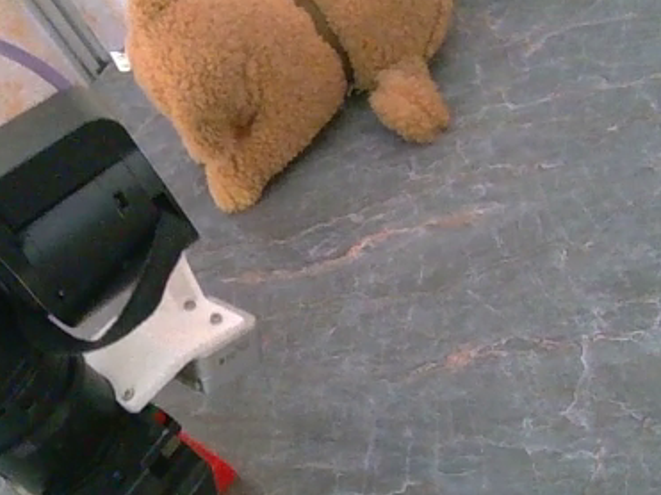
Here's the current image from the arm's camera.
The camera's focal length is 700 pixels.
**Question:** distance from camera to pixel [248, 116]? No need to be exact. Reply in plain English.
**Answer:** About 49 centimetres from the camera.

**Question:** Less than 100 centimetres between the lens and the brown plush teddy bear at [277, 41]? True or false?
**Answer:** true

